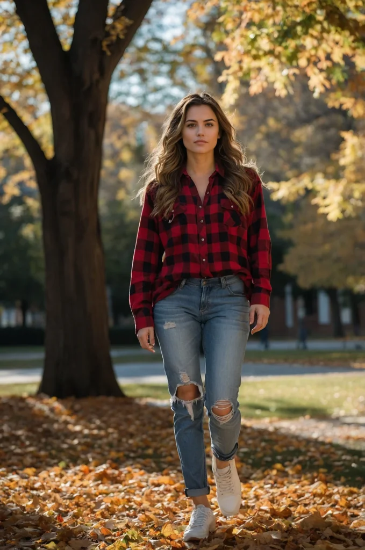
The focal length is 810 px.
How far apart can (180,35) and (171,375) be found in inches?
388

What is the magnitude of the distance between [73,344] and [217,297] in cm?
814

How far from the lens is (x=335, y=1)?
9.01m

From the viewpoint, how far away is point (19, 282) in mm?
44719

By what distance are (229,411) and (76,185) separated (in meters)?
8.01

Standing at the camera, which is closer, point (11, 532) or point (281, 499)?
point (11, 532)

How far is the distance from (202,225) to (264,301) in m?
0.52

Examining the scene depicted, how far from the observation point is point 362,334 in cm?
5366

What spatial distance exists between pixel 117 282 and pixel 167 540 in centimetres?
4001

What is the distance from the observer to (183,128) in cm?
446

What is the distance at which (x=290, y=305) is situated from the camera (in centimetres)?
5656

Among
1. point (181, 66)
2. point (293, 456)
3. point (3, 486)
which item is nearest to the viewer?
point (3, 486)

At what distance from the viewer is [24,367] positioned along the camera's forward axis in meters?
26.8

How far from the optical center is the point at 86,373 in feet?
40.0

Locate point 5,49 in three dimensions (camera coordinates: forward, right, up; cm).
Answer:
(1395, -306, 389)

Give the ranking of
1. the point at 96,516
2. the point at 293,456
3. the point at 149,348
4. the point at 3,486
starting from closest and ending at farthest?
1. the point at 149,348
2. the point at 96,516
3. the point at 3,486
4. the point at 293,456

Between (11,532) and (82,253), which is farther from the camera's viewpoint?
(82,253)

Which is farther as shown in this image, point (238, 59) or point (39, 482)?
point (238, 59)

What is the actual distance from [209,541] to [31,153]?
8.73m

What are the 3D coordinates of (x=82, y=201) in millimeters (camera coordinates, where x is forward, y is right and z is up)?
(11867, -1468, 1085)

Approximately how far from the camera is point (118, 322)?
52.5 m

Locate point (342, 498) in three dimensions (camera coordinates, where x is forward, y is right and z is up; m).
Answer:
(5.53, 1.09, -1.53)

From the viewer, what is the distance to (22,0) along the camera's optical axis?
11.1 m
